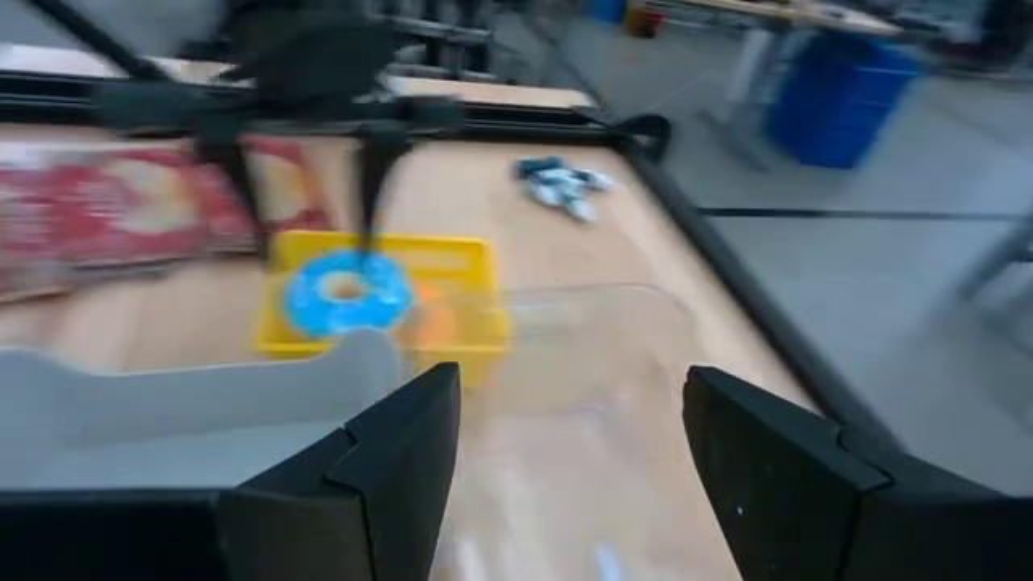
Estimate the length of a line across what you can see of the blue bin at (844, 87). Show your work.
Actual size ≈ 55.3 cm
Edge pixels: (795, 70), (881, 127)
Apparent size = √((881 − 795)² + (127 − 70)²) = 103 px
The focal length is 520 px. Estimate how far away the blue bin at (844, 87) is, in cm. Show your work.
Depth = focal length × actual size ÷ apparent size = 520 × 55.3 ÷ 103 = 279.2 cm
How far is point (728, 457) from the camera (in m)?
0.09
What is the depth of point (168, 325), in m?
0.36
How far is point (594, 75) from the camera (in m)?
3.30
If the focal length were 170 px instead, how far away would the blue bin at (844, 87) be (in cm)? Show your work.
Depth = focal length × actual size ÷ apparent size = 170 × 55.3 ÷ 103 = 91.3 cm
